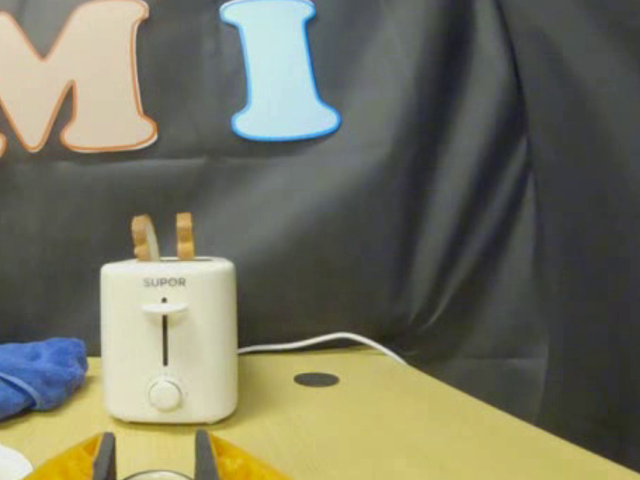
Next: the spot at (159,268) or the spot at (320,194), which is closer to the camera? spot at (159,268)
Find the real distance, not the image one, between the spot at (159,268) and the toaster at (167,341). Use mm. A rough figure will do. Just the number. 80
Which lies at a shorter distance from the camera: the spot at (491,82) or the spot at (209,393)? spot at (209,393)
